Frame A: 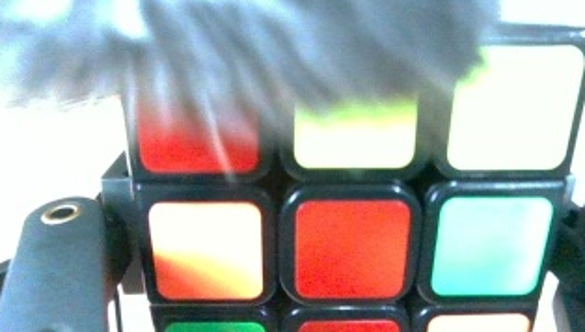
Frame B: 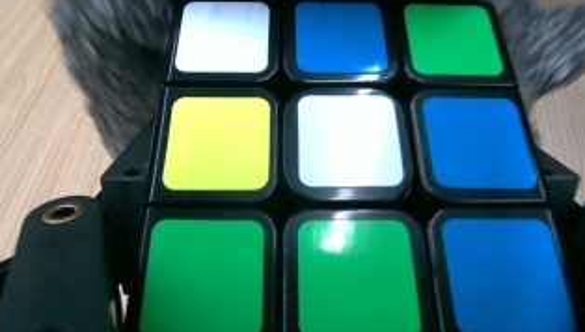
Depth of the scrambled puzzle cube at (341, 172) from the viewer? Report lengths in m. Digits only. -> 0.070
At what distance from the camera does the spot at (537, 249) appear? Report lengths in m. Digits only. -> 0.064
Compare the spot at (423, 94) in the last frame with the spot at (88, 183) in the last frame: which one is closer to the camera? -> spot at (423, 94) in the last frame
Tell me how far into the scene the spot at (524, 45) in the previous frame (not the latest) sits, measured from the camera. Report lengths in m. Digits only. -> 0.063
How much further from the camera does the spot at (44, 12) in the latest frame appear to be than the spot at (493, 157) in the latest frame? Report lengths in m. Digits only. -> 0.229
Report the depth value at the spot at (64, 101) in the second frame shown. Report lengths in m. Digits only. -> 0.248
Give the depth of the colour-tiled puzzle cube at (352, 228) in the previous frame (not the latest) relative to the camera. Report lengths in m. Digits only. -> 0.072
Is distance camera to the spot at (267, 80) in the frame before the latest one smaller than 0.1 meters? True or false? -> true
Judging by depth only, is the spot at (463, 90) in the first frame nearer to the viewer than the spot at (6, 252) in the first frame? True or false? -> true
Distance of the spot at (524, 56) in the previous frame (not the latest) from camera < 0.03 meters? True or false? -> false
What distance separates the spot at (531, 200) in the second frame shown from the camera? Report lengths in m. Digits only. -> 0.067
